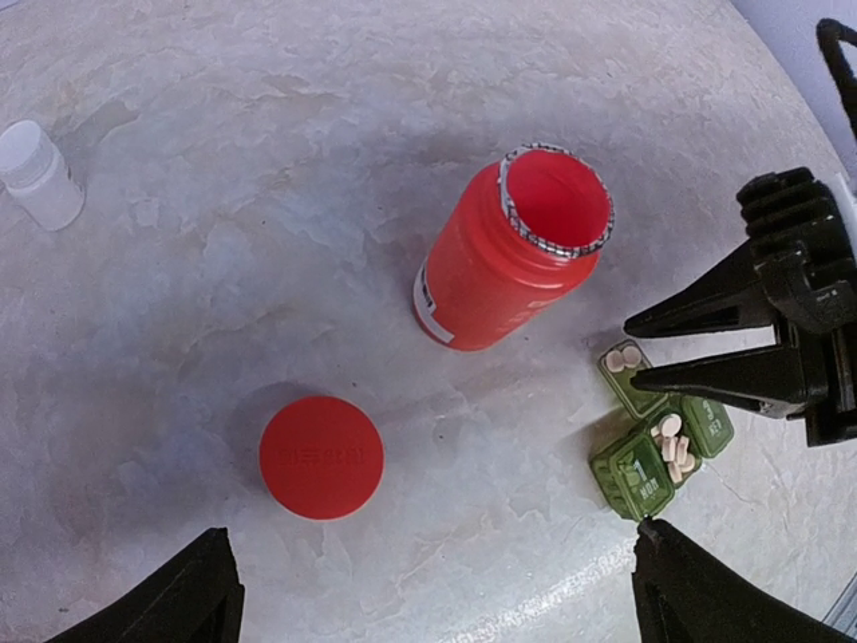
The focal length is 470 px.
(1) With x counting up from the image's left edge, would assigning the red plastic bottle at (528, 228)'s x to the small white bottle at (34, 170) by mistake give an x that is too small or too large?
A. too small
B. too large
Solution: B. too large
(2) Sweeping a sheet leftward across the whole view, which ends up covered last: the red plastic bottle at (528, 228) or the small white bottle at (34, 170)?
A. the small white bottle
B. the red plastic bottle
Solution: A. the small white bottle
